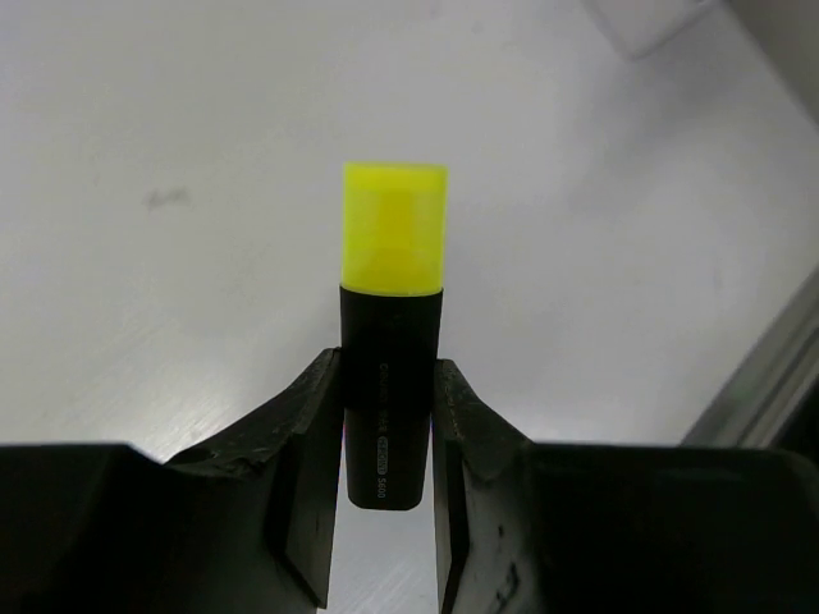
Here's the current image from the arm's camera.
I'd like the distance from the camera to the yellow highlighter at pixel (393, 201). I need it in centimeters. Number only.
12.6

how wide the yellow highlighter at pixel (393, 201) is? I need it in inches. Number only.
1.0

